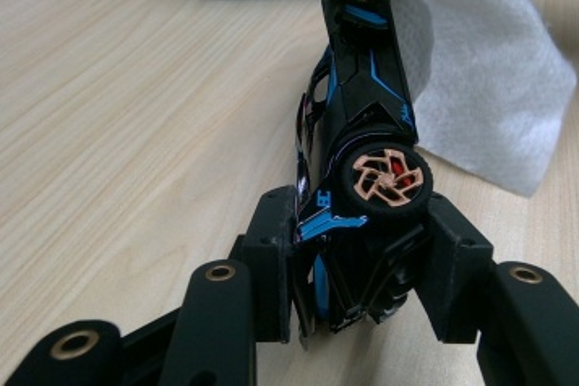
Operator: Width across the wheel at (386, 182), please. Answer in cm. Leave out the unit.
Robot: 1.9
